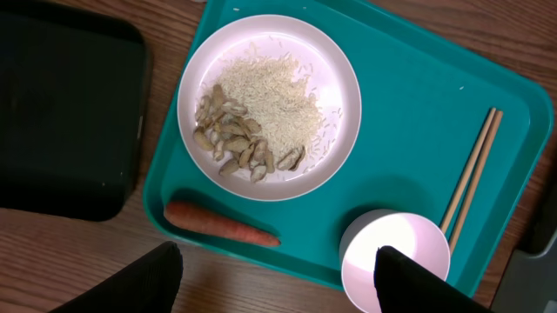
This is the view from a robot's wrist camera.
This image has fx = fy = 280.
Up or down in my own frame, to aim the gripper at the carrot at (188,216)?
Down.
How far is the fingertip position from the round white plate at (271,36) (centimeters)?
25.0 cm.
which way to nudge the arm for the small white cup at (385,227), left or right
Right.
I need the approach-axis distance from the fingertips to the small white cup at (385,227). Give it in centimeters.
19.2 cm.
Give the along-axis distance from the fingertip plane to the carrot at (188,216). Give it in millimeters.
160 mm.
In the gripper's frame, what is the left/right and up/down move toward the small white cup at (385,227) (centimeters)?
Right: 12.6 cm, down: 14.9 cm.
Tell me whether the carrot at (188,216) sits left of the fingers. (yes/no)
Yes.
